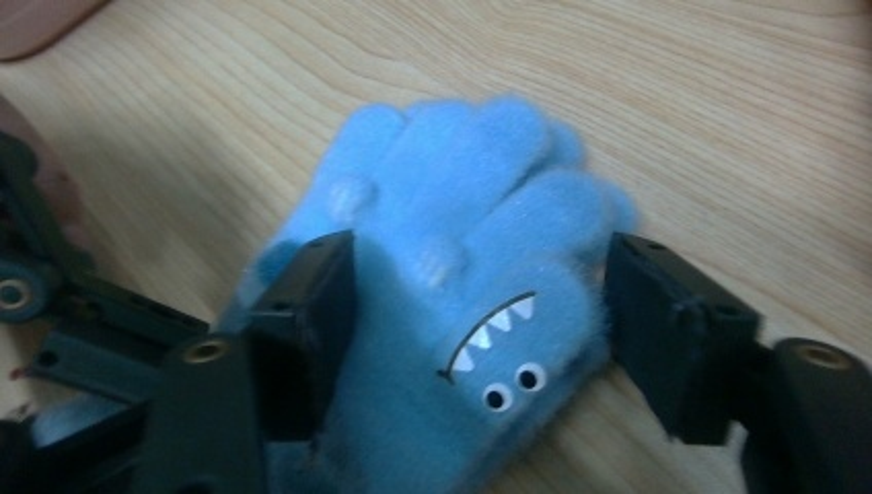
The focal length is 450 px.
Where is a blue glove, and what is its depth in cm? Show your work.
Pixel: (467, 200)
Edge pixels: (291, 219), (565, 402)
Size in the image = √((565 − 291)² + (402 − 219)²) = 329 px
Real size ≈ 7.2 cm
Depth = focal length × real size ÷ size in the image = 450 × 7.2 ÷ 329 = 9.8 cm
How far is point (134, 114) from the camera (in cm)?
17.0
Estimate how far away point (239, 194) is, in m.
0.144
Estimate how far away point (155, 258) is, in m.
0.140
